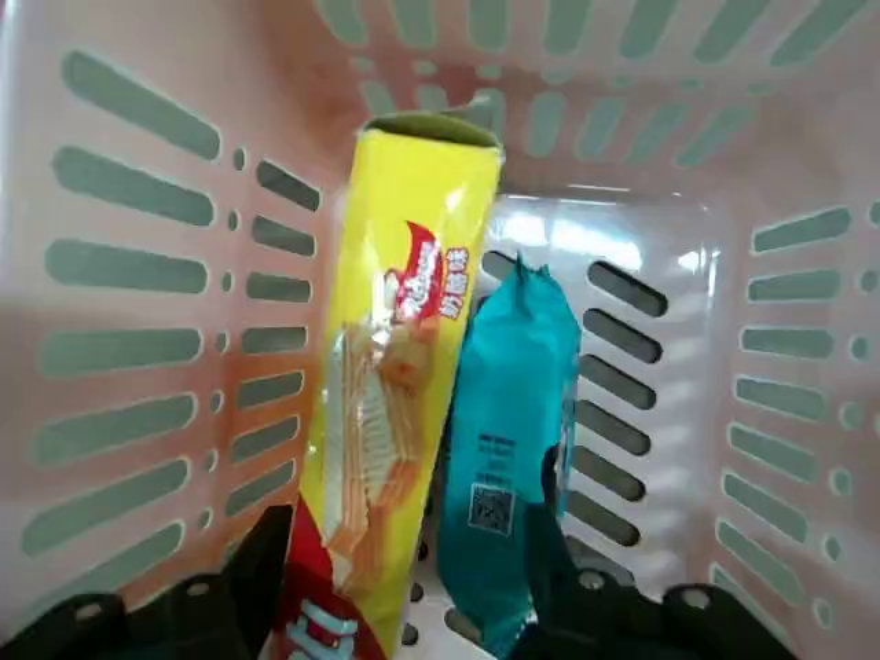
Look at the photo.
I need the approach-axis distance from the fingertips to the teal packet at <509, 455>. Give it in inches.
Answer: 0.3 in
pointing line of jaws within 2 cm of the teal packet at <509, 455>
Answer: no
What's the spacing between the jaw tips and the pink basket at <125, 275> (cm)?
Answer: 9.9 cm
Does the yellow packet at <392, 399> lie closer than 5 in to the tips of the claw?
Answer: yes
